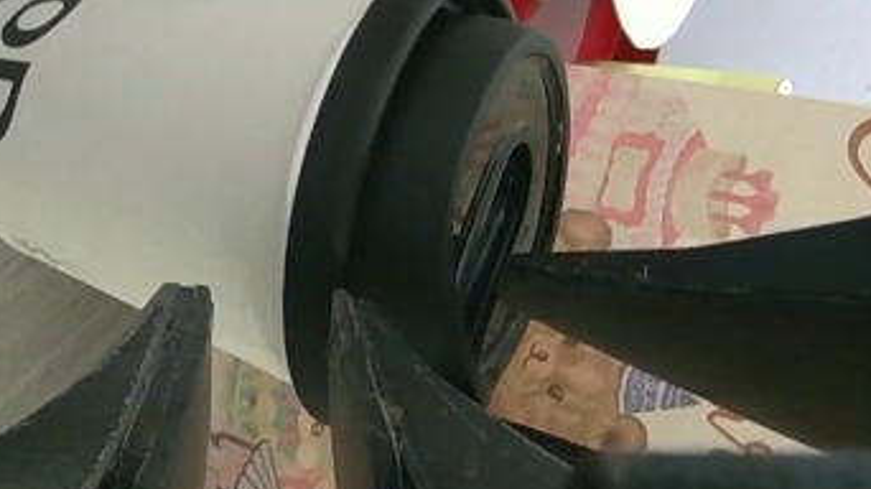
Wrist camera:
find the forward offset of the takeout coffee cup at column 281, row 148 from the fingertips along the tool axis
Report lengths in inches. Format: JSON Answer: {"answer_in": 1.0}
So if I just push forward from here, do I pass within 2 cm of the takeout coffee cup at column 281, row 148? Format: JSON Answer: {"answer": true}
